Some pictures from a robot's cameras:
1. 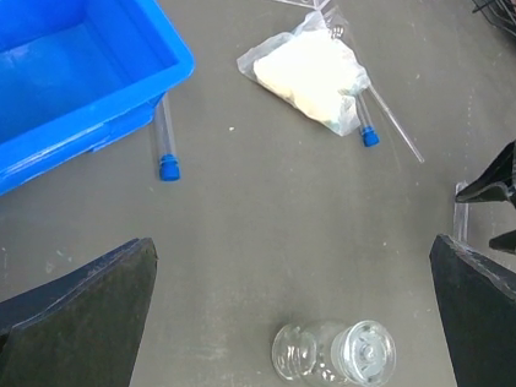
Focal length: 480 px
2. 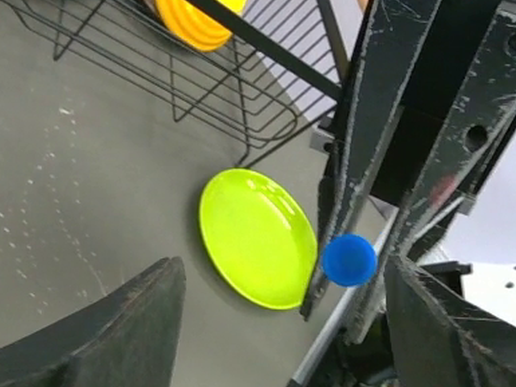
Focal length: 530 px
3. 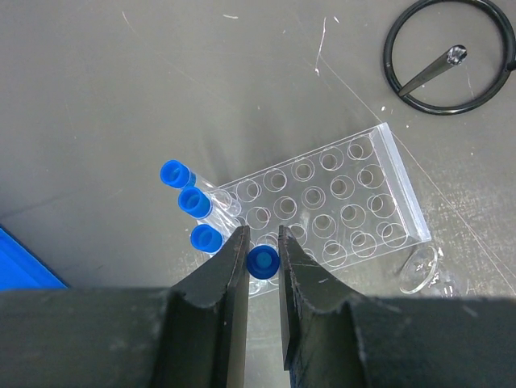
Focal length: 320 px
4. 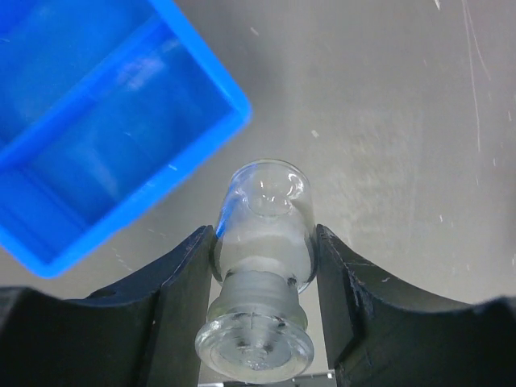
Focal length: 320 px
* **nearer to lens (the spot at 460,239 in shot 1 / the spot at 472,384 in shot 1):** the spot at 472,384 in shot 1
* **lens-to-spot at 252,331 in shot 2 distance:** 47.5 centimetres
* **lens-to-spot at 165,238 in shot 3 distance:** 24.8 centimetres
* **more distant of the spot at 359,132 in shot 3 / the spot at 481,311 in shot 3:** the spot at 359,132 in shot 3
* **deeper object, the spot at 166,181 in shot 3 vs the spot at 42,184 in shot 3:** the spot at 42,184 in shot 3
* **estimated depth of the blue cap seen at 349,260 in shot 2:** 12.6 centimetres
